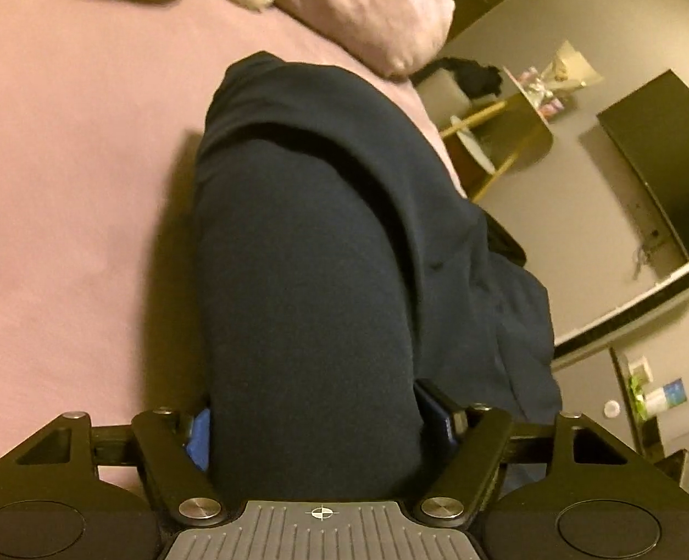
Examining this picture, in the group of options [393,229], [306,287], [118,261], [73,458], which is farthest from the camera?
[118,261]

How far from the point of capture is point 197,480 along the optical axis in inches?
2.60

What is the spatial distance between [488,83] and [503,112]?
21.0cm

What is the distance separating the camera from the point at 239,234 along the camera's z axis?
142 mm

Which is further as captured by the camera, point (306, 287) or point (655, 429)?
point (655, 429)

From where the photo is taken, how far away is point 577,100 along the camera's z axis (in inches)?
75.26

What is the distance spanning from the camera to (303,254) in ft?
0.452

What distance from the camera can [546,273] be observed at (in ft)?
6.190

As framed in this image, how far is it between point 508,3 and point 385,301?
339.6 centimetres

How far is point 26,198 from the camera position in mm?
169

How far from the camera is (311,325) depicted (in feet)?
0.414

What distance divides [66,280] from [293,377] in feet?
0.449

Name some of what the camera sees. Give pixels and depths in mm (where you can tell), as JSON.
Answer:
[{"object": "dark screen", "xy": [682, 168]}, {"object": "dark navy garment", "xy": [314, 278], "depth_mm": 134}, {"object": "purple bed cover", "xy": [17, 190], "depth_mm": 167}, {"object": "yellow stand", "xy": [506, 136], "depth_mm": 2199}]

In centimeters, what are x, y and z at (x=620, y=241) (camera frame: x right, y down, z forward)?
(132.5, -18.9, 162.4)

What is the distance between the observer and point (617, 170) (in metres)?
1.680

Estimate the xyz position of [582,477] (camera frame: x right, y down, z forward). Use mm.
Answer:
(47, 37, 62)

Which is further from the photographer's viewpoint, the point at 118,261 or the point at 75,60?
the point at 75,60

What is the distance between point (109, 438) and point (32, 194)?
0.174 meters
